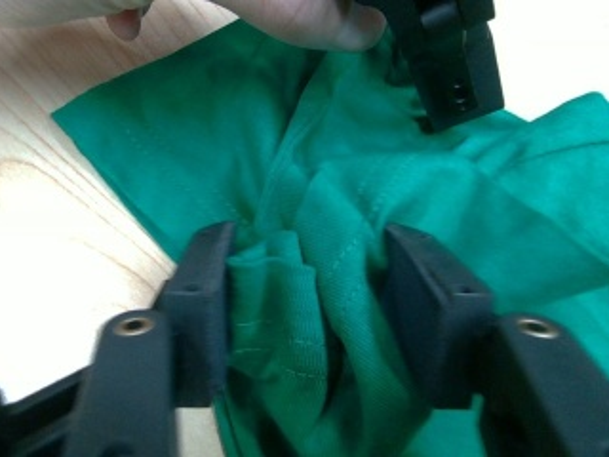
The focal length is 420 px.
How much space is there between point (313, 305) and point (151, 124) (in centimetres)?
6.6

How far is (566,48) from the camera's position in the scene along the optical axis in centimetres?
21.0

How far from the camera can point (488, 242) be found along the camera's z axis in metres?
0.104

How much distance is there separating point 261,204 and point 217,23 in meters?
0.094

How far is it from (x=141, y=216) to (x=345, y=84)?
7.8cm

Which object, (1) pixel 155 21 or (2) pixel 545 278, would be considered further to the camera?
(1) pixel 155 21

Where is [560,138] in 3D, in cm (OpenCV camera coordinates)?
(7.8, -2.8, 13.3)

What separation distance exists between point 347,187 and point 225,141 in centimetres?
3.6

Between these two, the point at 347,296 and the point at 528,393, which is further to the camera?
the point at 347,296

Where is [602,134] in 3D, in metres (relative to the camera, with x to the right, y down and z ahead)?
(0.090, -0.029, 0.131)

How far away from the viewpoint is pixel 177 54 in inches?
5.38

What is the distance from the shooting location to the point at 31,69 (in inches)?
4.88

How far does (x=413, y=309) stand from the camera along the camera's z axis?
81mm

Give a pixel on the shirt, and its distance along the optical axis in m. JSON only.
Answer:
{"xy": [318, 277], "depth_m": 0.090}

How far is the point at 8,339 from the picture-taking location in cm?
9.0

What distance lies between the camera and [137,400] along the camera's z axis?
50 millimetres

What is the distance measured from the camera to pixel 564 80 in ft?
0.643

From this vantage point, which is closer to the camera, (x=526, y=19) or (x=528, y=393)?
(x=528, y=393)
